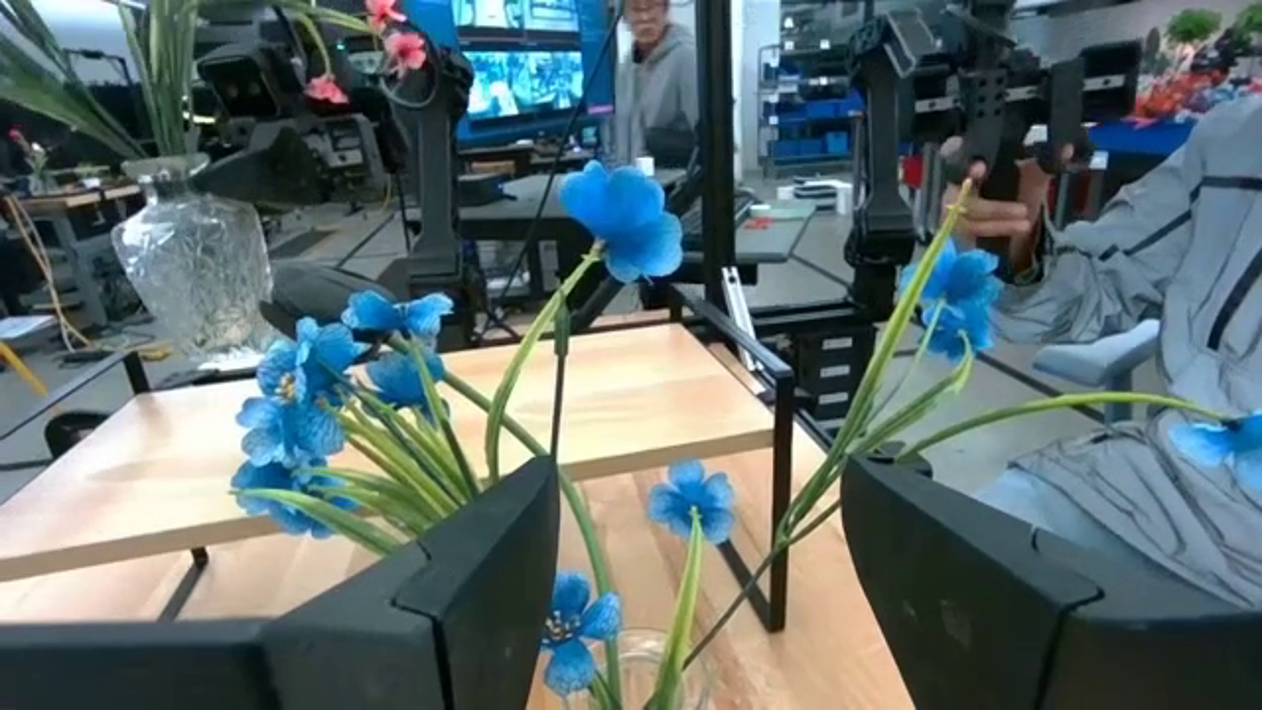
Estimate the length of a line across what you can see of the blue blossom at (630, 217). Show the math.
Physical size ≈ 2.1 cm
Endpoints: (598, 240), (663, 194)
Apparent size = sqrt((663 - 598)^2 + (240 - 194)^2) = 80 px
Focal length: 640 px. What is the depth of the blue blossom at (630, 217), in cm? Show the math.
Distance from the camera = focal length * physical size / apparent size = 640 * 2.1 / 80 = 16.8 cm
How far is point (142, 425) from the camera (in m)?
0.405
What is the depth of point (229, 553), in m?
0.517
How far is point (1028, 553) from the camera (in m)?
0.068
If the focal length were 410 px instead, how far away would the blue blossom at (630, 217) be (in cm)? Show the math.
Distance from the camera = focal length * physical size / apparent size = 410 * 2.1 / 80 = 10.8 cm
